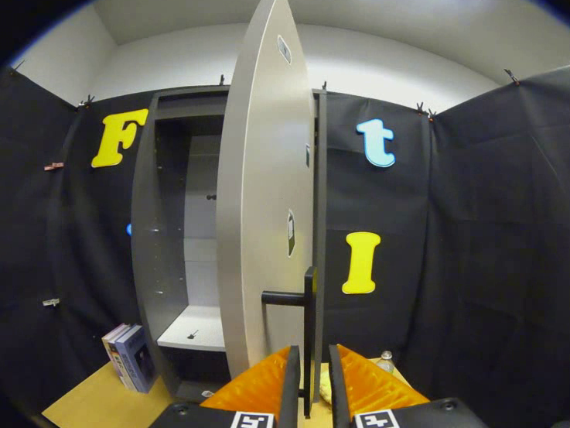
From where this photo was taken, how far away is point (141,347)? Close to 0.591 meters.
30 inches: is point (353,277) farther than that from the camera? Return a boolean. true
